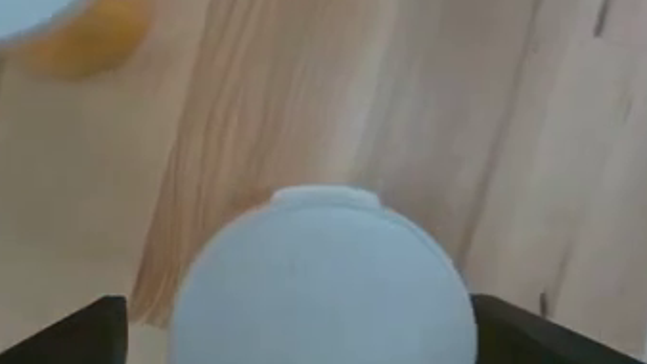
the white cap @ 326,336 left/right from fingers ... right: 0.2 centimetres
